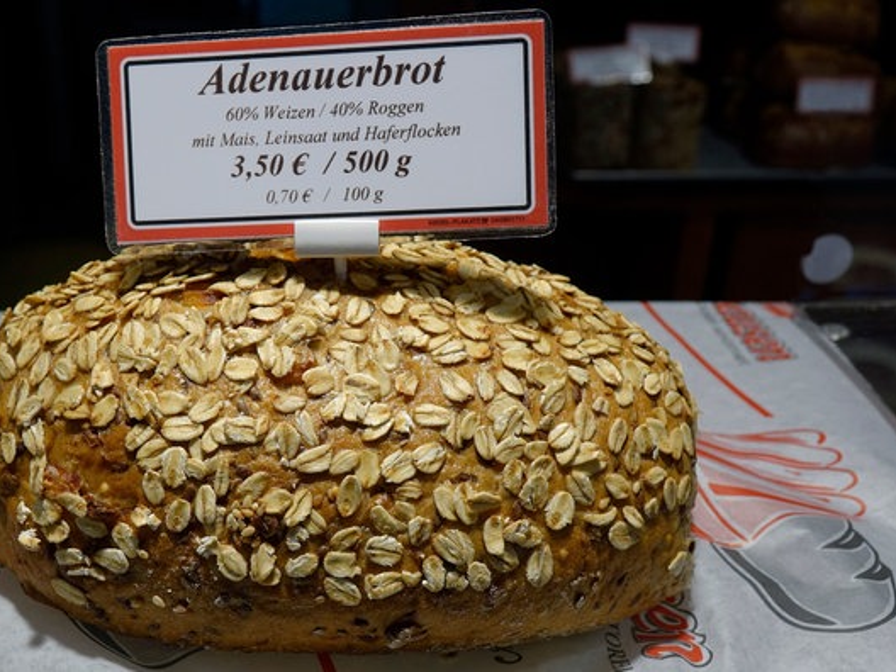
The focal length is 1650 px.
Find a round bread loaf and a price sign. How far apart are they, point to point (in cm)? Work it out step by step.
Round bread loaf: pixel (333, 452), depth ≈ 41.7 cm
Price sign: pixel (330, 129), depth ≈ 44.0 cm
Gap in the image plane ≈ 8.4 cm
Depth gap = 44.0 − 41.7 = 2.3 cm
Distance = √(gap in the image plane² + depth gap²) = √(8.4² + 2.3²) = 8.7 cm
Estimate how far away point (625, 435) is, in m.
0.434
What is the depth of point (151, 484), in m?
0.420
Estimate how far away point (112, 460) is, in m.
0.425
